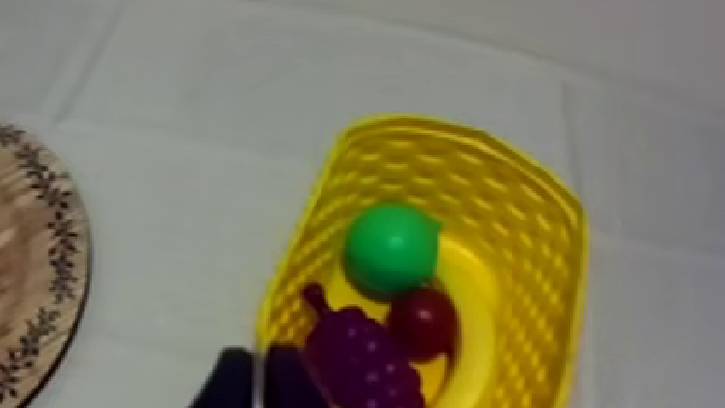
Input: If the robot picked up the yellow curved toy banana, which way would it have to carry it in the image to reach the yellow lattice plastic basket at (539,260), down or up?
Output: up
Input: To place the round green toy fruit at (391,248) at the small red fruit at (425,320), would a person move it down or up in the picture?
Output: down
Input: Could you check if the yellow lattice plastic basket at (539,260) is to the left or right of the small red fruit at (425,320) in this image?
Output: right
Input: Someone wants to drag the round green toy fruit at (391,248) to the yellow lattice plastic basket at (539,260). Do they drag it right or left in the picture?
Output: right
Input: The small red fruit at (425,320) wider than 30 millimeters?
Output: Yes
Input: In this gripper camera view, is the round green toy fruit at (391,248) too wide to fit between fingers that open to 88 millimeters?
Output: No
